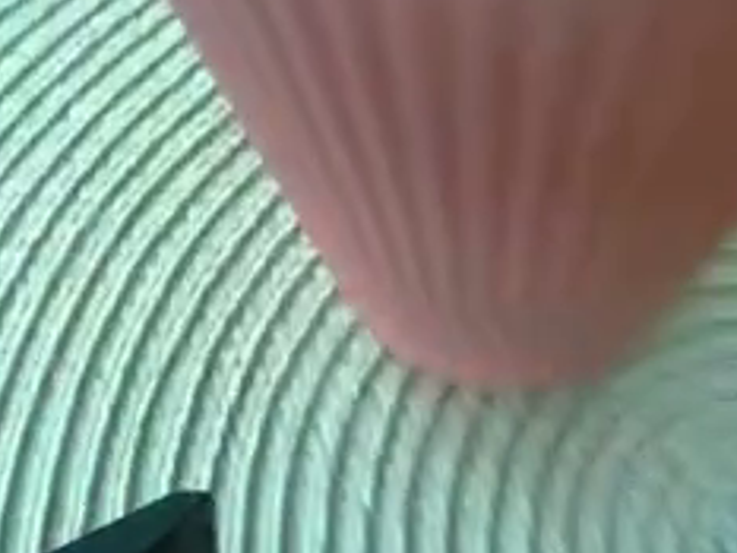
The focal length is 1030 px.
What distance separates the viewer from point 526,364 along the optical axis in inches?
4.90

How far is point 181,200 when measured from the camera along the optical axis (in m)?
0.159

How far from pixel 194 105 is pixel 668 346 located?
81 mm

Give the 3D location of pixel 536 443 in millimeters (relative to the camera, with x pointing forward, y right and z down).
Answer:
(136, 23, 23)

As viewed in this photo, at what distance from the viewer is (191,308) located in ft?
0.494

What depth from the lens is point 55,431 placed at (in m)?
0.145

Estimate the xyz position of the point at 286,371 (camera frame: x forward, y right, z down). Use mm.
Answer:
(145, -11, 13)

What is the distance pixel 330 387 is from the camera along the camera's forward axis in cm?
14.3

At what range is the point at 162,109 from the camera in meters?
0.166

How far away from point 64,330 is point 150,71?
4.4 centimetres

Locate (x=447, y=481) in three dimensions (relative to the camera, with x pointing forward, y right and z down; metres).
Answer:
(0.136, 0.011, 0.028)

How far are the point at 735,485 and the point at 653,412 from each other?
0.58 inches

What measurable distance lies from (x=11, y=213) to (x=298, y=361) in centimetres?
5.0

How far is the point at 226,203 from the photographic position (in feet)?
0.517

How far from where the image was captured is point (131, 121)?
6.51 inches

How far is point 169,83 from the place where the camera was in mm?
168

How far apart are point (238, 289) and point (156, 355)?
1.5cm
